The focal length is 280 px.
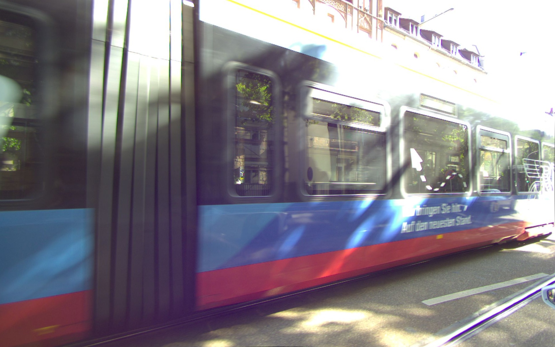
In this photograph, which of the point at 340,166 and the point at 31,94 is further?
the point at 340,166

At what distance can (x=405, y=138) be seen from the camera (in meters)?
4.27

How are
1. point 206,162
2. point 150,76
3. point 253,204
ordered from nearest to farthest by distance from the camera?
1. point 150,76
2. point 206,162
3. point 253,204

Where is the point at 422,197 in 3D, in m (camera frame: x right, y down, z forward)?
(2.16, 0.32, 4.32)

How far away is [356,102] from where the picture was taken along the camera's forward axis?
350 cm

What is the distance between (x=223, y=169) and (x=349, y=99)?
1743 mm

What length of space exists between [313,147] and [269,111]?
0.62m

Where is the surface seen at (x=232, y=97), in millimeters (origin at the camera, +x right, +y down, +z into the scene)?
(-466, -744, 2813)

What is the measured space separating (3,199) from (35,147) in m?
0.43

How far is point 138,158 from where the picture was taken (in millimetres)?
2215

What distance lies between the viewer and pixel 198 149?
2.63 meters

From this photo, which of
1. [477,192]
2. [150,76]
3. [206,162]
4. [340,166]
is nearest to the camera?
[150,76]

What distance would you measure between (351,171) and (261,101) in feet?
6.31

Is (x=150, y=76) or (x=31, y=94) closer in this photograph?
(x=31, y=94)

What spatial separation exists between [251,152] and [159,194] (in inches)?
39.4

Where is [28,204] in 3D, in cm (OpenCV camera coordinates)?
(-159, 18, 181)

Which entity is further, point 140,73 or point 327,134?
point 327,134

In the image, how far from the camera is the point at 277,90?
2.91m

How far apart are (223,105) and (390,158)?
5967mm

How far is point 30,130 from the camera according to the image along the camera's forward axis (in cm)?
193

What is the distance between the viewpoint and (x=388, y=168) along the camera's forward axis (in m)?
7.44

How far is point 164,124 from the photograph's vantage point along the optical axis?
2.31m

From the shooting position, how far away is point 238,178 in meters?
2.69
